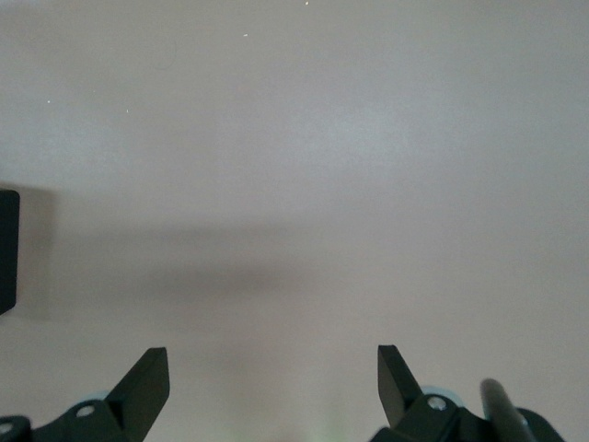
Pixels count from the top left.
the spot at column 157, row 35 distance from lens	599 mm
depth reading for the spot at column 117, row 307	669 mm
depth at the spot at column 493, row 249	635 mm
the spot at column 53, row 146 depth (from camera)	629 mm
the spot at column 479, row 229 z distance from camera	631 mm
range to the spot at column 386, row 320	659 mm
